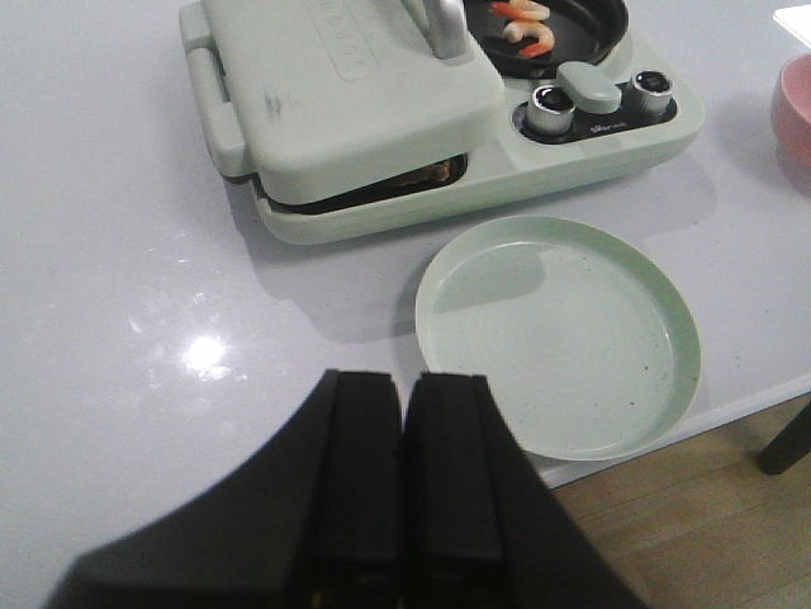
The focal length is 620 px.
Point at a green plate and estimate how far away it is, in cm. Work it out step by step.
Pixel: (541, 305)
Edge pixels: (453, 241), (672, 425)
Apparent size = sqrt((672 - 453)^2 + (425 - 241)^2) = 286 px
Real size: about 18.4 cm
Distance = focal length * real size / apparent size = 620 * 18.4 / 286 = 39.9 cm
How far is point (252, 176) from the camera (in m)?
0.41
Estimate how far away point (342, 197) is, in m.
0.41
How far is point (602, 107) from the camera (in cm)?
41.9
